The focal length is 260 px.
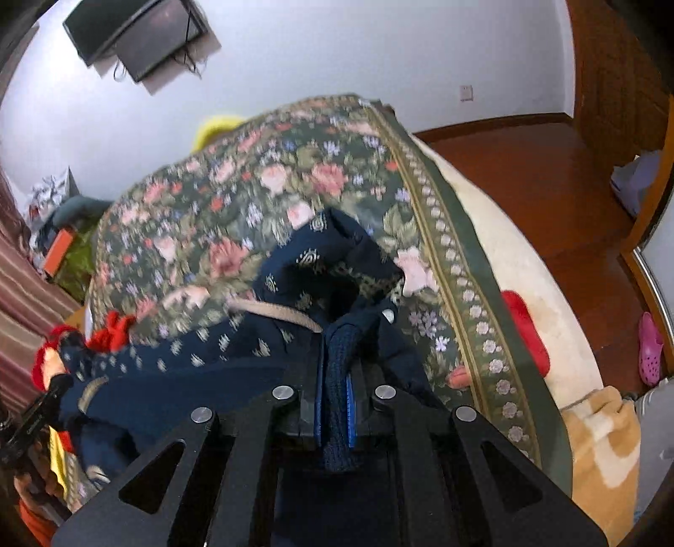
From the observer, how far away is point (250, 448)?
0.053 metres

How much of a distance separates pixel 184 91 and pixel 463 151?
136.5 cm

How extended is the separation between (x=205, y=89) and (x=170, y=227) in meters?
0.911

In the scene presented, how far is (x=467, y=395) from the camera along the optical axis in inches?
6.10

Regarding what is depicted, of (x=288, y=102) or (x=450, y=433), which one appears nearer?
(x=450, y=433)

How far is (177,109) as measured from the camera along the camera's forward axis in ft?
2.911

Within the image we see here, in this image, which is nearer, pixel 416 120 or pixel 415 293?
pixel 415 293

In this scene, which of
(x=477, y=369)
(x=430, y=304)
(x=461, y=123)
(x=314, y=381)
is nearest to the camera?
(x=314, y=381)

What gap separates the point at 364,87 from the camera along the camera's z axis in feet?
3.126

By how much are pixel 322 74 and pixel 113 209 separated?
0.982 m

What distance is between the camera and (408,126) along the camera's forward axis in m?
1.126

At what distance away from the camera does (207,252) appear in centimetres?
33.0

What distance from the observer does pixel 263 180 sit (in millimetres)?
328

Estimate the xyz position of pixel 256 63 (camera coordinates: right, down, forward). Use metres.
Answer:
(-0.312, -0.925, 0.802)

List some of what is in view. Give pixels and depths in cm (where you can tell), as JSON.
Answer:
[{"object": "pink shoe", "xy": [649, 353]}, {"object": "wooden floor", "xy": [526, 168], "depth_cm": 85.6}, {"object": "navy garment", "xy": [210, 366], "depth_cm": 16.2}]

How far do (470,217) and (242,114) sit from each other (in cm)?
115.8

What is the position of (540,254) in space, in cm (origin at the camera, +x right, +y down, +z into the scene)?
(70.8, -8.0, 65.4)

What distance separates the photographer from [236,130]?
0.512m
